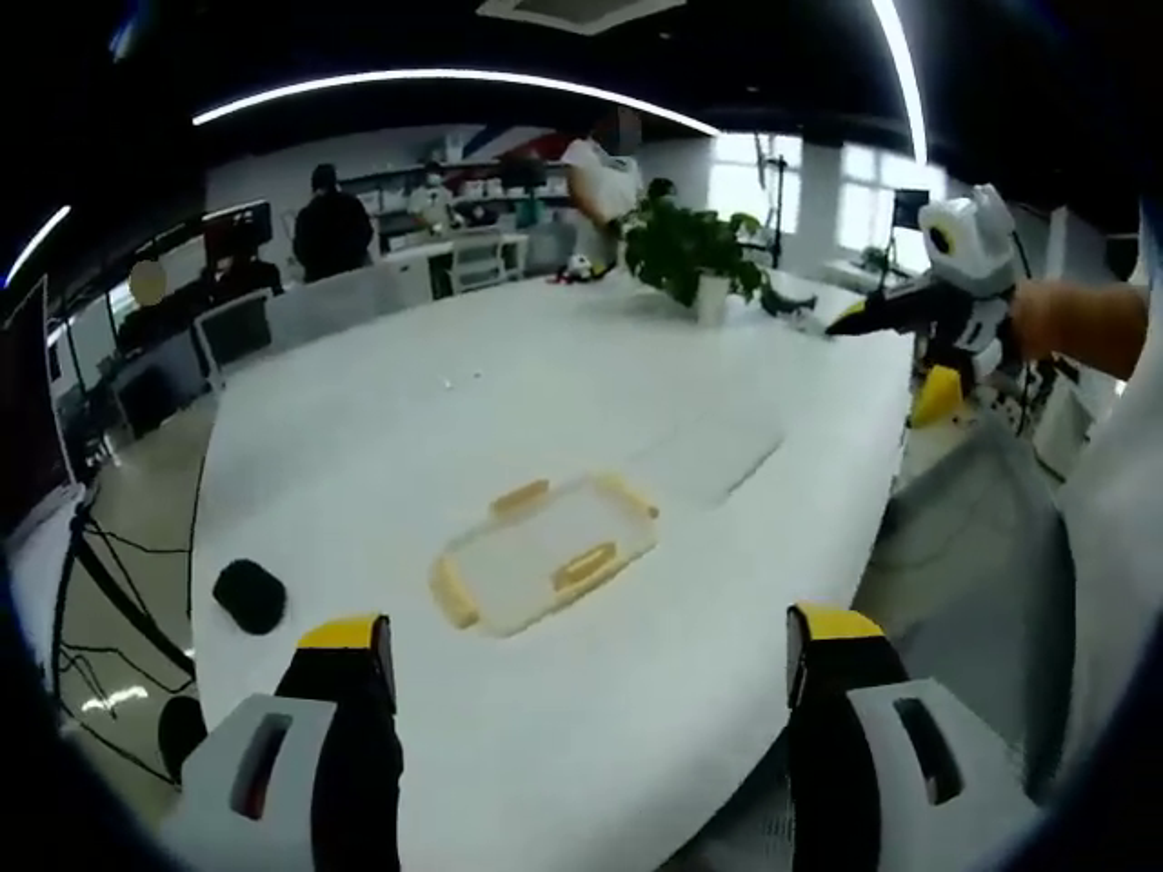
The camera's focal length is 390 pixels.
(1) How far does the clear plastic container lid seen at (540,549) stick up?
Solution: Its top is 35 mm up.
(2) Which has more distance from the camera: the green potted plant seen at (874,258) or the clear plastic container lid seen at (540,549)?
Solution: It's the green potted plant.
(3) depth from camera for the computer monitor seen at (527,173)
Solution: Maybe 3313 mm.
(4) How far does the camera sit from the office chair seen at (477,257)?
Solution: Looks like 2668 mm.
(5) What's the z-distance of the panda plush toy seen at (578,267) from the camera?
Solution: Roughly 1166 mm.
